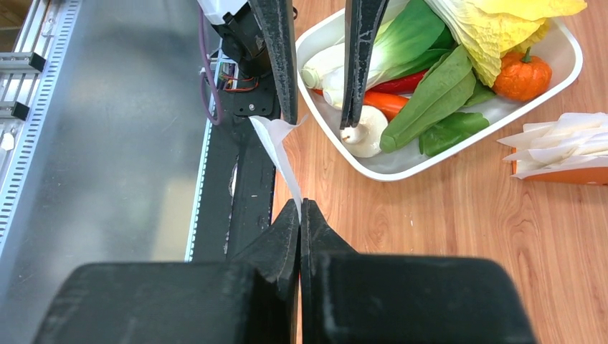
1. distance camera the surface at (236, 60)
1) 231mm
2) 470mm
2)
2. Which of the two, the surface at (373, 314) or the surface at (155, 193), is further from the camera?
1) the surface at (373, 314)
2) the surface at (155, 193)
2)
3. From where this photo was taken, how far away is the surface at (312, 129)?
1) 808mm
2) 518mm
2)
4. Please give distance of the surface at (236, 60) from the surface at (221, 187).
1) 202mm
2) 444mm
1)
